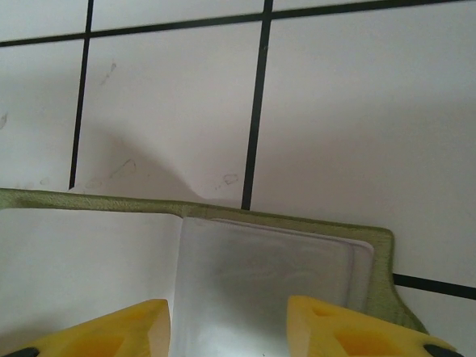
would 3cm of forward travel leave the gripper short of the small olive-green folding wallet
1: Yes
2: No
2
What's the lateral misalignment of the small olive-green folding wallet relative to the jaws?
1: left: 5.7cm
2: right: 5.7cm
2
